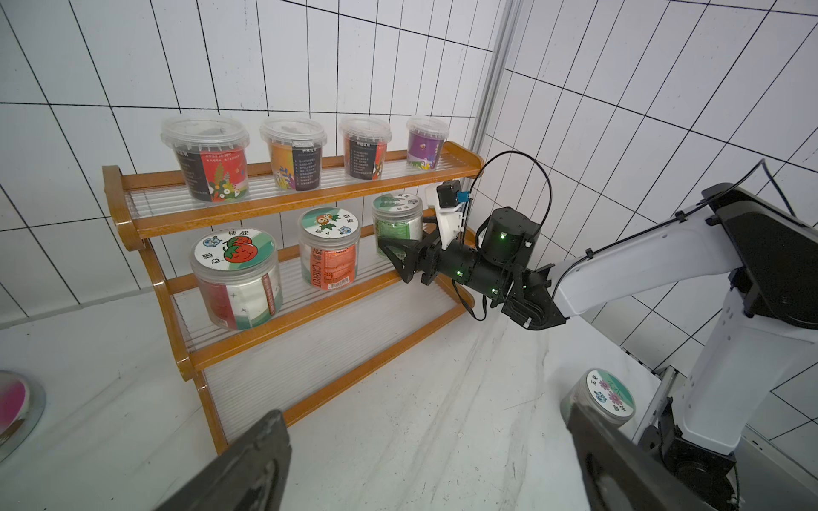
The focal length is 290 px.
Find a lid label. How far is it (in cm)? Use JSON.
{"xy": [328, 222], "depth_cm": 38.8}
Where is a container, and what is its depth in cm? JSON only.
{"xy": [234, 258], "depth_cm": 30.9}
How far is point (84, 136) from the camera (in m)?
0.381
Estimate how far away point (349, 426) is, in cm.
42.5
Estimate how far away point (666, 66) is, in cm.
55.5
